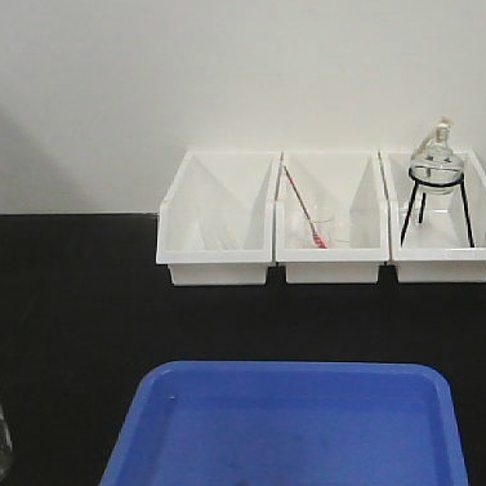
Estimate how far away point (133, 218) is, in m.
1.075
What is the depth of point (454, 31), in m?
0.963
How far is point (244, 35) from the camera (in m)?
0.957
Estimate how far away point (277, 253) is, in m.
0.855
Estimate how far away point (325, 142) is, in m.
1.035
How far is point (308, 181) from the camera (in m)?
1.048
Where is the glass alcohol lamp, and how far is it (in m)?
(436, 168), 0.936 m
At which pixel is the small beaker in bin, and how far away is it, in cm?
(307, 239), 98.3 cm
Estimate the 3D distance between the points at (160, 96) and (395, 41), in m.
0.374
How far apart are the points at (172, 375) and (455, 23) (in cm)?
63.2
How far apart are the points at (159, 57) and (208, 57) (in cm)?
7.5
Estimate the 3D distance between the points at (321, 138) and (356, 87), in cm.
10.3
